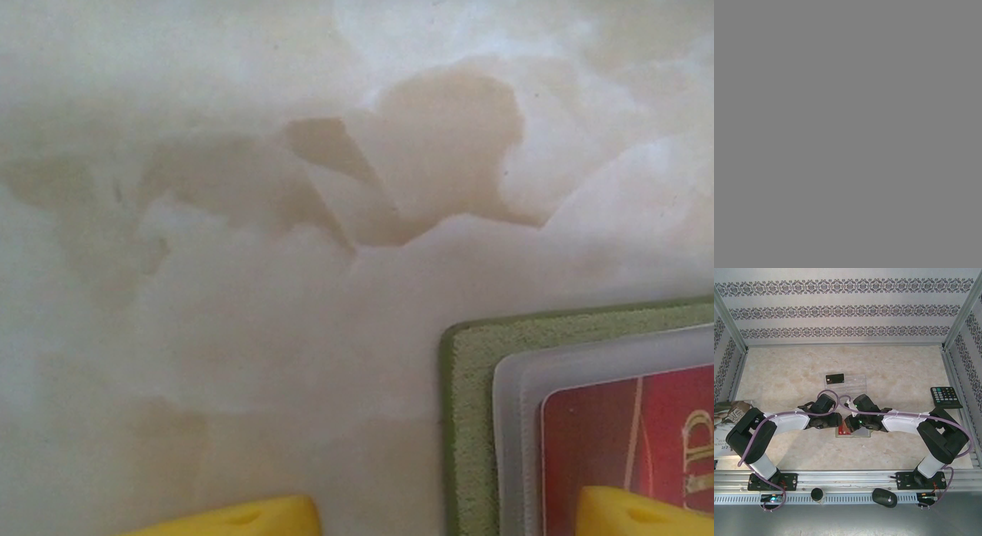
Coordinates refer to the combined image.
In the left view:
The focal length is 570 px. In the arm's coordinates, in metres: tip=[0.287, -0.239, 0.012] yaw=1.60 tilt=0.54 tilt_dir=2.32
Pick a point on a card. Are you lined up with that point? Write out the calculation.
Card: at (660, 439)
Spot straight below the gripper: (427, 498)
Offset right in the picture ≈ 0.045 m
Offset up in the picture ≈ 0.008 m
Picture right, in the arm's axes = (cos(yaw), sin(yaw)) = (cos(1.60), sin(1.60)) = (-0.029, 1.000)
Picture up, in the arm's axes = (-sin(yaw), cos(yaw)) = (-1.000, -0.029)
Move = offset right × picture right + offset up × picture up = 0.045 × (-0.029, 1.000) + 0.008 × (-1.000, -0.029) = (-0.009, 0.045) m
Target = tip + move = (0.287, -0.239) + (-0.009, 0.045) = (0.278, -0.194) m
Length of the move = √((-0.009)² + 0.045²) = 0.046 m
Lined up (within 0.02 m)? 0.046 ≥ 0.02, so no
